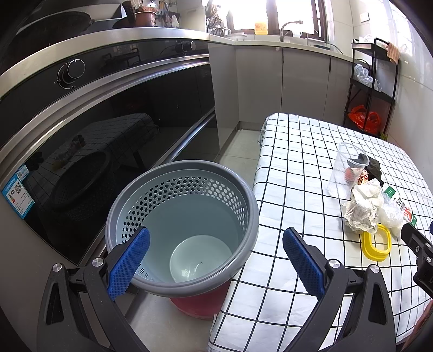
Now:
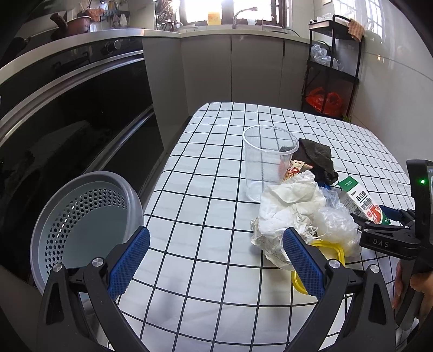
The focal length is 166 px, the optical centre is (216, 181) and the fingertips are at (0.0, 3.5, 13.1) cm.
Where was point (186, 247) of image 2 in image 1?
[295, 225]
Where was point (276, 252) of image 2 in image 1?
[363, 221]
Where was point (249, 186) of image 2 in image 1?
[328, 185]
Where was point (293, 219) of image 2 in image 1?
[370, 207]
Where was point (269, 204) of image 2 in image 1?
[357, 196]
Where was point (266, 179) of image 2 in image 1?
[338, 181]
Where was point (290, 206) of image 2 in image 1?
[367, 199]
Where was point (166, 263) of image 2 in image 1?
[282, 237]
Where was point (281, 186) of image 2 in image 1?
[362, 186]
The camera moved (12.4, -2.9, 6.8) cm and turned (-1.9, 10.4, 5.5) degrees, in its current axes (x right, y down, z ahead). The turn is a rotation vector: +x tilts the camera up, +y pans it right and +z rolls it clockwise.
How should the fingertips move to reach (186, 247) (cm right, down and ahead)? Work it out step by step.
Match in image 1: (295, 225)
Lens distortion: too large to triangulate
Depth by eye ≈ 19.1 cm
Right of the camera ≈ -3.8 cm
Down from the camera ≈ 8.2 cm
Offset = (right, down, depth) − fingertips = (-3.8, 8.2, 19.1) − (0.0, 3.5, 13.1) = (-3.8, 4.7, 6.0) cm
Would the fingertips close on that exact spot? no
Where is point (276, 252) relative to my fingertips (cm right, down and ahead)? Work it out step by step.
Match in image 1: (363, 221)
Lens distortion: too large to triangulate
Depth by eye ≈ 14.6 cm
Right of the camera ≈ 5.9 cm
Down from the camera ≈ 7.0 cm
Offset = (right, down, depth) − fingertips = (5.9, 7.0, 14.6) − (0.0, 3.5, 13.1) = (5.9, 3.5, 1.5) cm
Would the fingertips close on that exact spot? no
